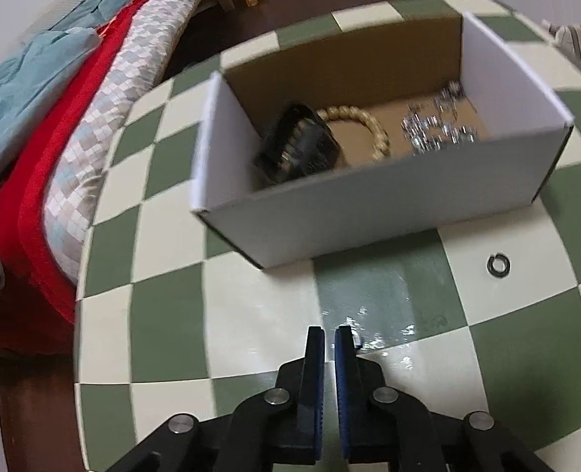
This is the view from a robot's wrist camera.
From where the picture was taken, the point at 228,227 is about one hundred forty-three millimetres away.
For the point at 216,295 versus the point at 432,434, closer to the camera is the point at 432,434.
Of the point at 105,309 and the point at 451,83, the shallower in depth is the point at 451,83.
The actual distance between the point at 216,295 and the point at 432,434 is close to one hundred sixty-three millimetres.
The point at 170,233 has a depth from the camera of two hundred thirty-five millimetres.
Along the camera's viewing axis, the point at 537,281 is one hundred twenty-nine millimetres out.
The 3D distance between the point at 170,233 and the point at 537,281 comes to two hundred fifty-seven millimetres.
